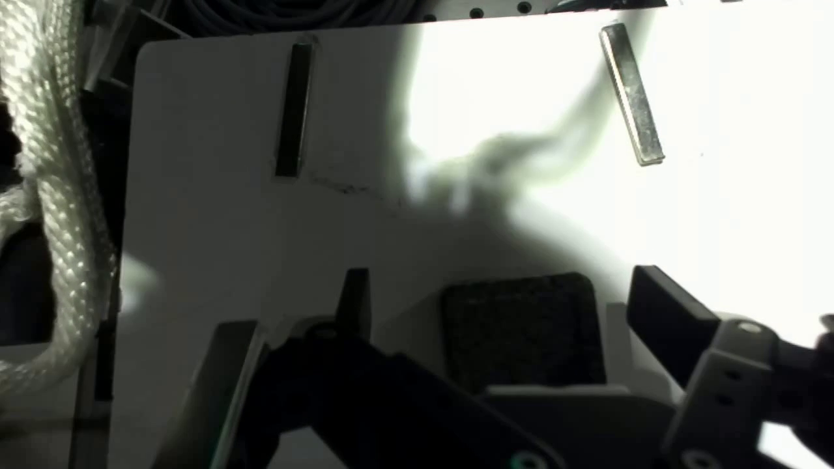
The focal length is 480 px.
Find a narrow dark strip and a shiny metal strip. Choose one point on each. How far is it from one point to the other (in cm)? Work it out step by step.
Narrow dark strip: at (294, 111), depth ≈ 20.4 cm
Shiny metal strip: at (631, 95), depth ≈ 19.4 cm
Gap across the image ≈ 13.9 cm
Depth gap = 20.4 - 19.4 = 1.0 cm
Distance = √(gap across the image² + depth gap²) = √(13.9² + 1.0²) = 13.9 cm
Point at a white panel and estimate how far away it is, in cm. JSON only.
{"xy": [209, 247], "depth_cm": 19.6}
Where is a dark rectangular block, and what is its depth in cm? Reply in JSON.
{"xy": [521, 325], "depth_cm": 16.6}
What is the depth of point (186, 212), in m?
0.20
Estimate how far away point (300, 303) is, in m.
0.19
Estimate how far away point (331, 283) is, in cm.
18.9
